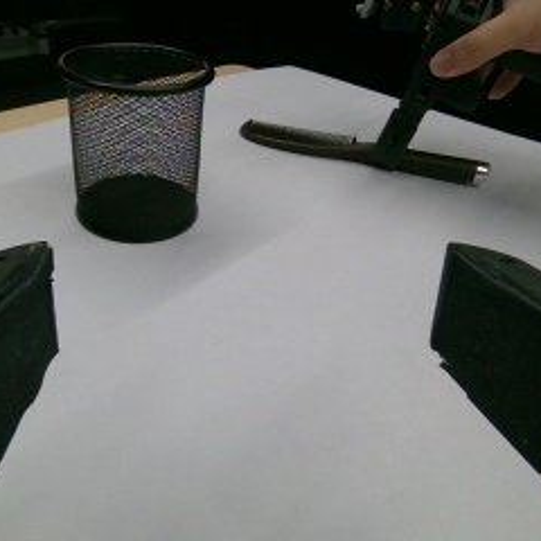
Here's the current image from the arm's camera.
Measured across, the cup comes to seven centimetres.
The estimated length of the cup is thirteen centimetres.
